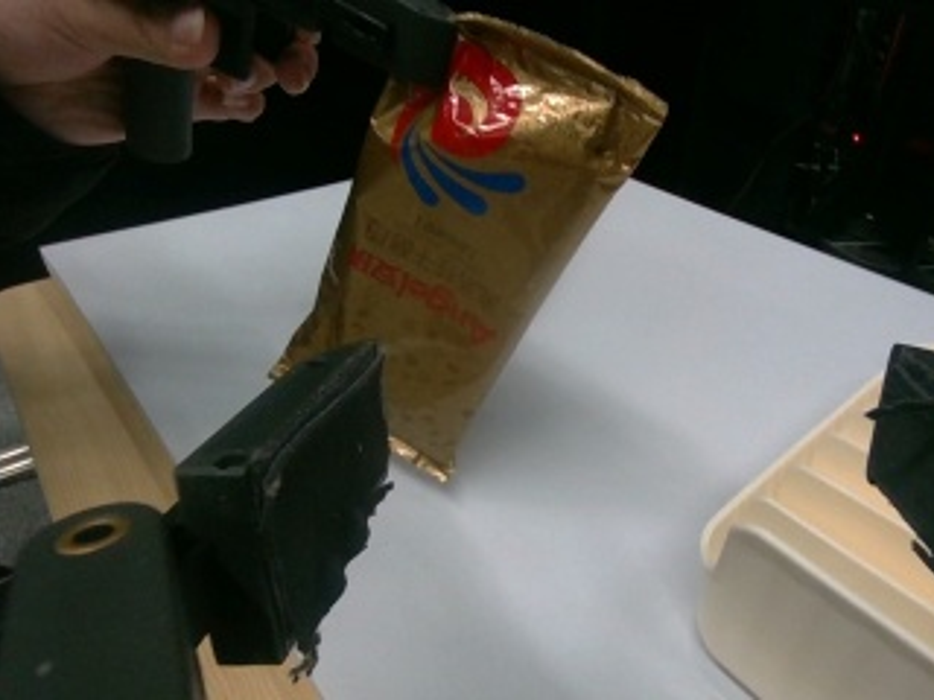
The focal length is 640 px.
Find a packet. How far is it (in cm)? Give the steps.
Position in the image: (459, 237)
Endpoints: (357, 172), (549, 288)
Apparent span = sqrt((549 - 357)^2 + (288 - 172)^2) = 224 px
Real span: about 8.2 cm
Distance = focal length * real span / apparent span = 640 * 8.2 / 224 = 23.4 cm
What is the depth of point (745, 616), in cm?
21.1
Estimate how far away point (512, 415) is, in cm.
36.2
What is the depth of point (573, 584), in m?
0.27
